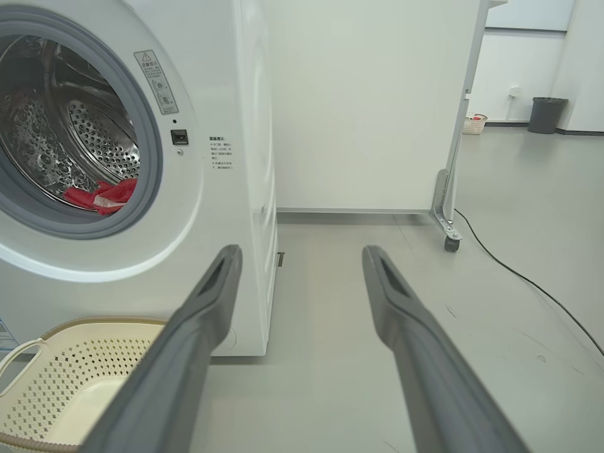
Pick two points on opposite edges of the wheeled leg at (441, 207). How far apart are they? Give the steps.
True span ≈ 24.2 cm
Endpoints: (436, 182), (451, 251)
Apparent span = √((451 - 436)² + (251 - 182)²) = 71 px
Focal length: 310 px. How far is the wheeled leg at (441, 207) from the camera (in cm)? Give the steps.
Depth = focal length × true span / apparent span = 310 × 24.2 / 71 = 105.7 cm
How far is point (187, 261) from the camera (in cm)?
49.6
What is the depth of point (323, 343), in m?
0.68
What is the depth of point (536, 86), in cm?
263.3
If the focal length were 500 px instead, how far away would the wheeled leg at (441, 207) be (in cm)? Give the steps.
Depth = focal length × true span / apparent span = 500 × 24.2 / 71 = 170.4 cm
